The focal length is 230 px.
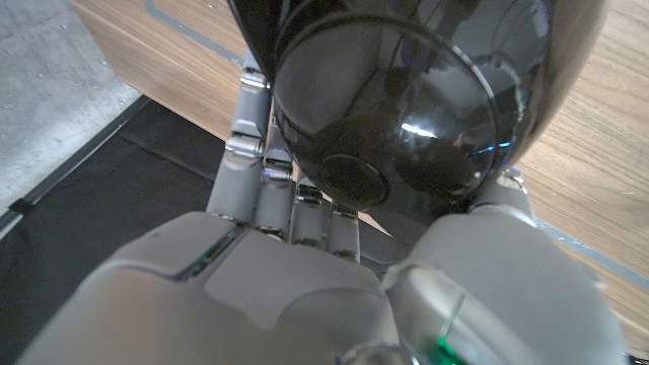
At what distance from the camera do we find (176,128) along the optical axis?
0.60 m

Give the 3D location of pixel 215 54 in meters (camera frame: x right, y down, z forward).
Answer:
(-0.178, -0.198, 0.354)

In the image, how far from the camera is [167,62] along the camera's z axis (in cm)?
41.8

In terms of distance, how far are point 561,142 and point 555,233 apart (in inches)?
6.00

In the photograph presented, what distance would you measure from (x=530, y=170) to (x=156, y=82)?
2.203ft

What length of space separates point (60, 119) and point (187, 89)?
336 mm

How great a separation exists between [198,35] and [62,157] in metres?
0.47

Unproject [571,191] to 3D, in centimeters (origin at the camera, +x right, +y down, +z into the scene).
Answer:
(28.9, 0.1, 26.8)

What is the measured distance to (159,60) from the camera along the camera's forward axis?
1.393 ft

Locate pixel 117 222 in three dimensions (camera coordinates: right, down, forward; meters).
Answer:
(-0.443, 0.062, 0.472)

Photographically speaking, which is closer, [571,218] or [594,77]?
[594,77]

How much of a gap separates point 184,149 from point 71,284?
0.32 m

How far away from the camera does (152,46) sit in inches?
15.95

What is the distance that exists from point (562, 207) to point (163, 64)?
0.67m

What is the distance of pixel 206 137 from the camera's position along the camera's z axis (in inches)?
23.87

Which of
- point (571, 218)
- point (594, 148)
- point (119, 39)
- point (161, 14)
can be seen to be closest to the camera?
point (594, 148)

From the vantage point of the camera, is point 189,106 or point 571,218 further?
point 189,106

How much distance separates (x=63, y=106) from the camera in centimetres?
51.6

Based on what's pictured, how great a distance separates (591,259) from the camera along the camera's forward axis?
12.75 inches

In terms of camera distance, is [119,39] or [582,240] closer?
[582,240]

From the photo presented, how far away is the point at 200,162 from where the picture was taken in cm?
57.0

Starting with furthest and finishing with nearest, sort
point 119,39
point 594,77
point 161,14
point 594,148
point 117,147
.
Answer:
point 117,147 > point 119,39 > point 161,14 > point 594,148 > point 594,77

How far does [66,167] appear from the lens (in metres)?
0.50
